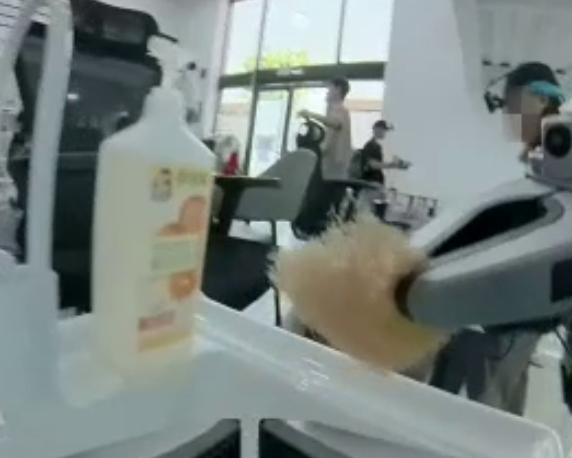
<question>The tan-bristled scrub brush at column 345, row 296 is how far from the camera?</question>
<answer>13.9 centimetres</answer>
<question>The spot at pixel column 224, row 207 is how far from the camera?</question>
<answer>97.9 centimetres</answer>
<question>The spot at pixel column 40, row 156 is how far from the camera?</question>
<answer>19.3 centimetres</answer>
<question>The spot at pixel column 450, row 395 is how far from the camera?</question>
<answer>28.5 centimetres</answer>
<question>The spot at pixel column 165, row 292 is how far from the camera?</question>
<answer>29.2 centimetres</answer>
